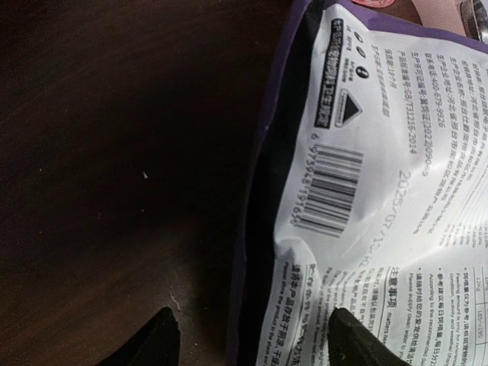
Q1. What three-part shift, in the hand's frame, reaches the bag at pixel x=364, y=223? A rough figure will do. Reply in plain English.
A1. The fingertips need to go 4 cm to the right, 4 cm up and 1 cm forward.

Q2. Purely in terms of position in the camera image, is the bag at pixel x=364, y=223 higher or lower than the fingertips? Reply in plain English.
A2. In the camera image, the bag at pixel x=364, y=223 appears higher than the fingertips.

